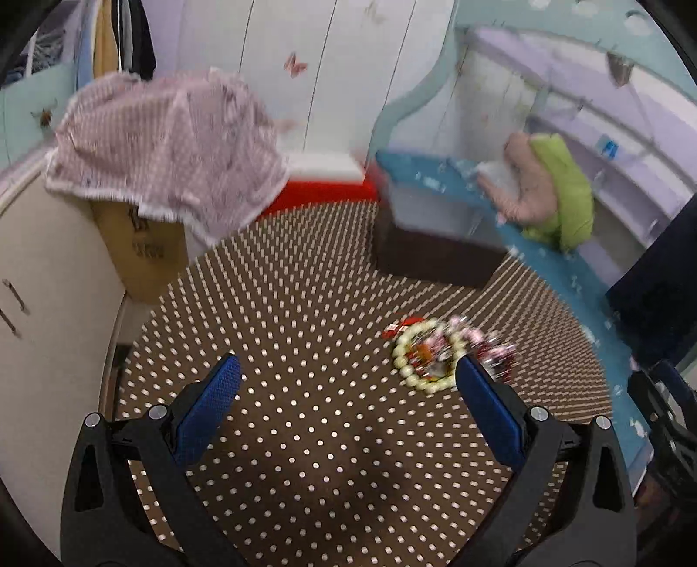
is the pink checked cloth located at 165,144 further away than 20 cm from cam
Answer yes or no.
Yes
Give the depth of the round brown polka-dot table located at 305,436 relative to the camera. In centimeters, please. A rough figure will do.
It's roughly 16 cm from the lens.
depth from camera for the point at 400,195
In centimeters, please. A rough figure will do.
Its depth is about 30 cm.
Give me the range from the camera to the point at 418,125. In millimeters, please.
I'd estimate 1370 mm.
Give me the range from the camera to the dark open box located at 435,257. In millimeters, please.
Close to 272 mm.
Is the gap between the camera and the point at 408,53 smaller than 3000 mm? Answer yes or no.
Yes
